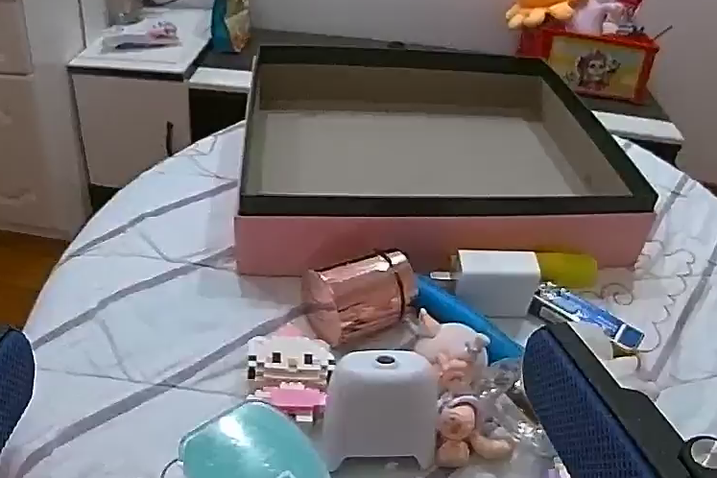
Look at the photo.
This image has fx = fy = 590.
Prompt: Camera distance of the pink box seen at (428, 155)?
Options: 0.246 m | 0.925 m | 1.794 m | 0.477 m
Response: 0.477 m

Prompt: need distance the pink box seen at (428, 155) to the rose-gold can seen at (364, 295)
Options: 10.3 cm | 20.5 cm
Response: 20.5 cm

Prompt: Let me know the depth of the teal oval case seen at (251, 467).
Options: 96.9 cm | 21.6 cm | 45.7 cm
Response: 21.6 cm

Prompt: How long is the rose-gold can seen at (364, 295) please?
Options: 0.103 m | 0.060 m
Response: 0.060 m

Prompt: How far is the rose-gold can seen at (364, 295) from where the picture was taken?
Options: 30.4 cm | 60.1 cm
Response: 30.4 cm

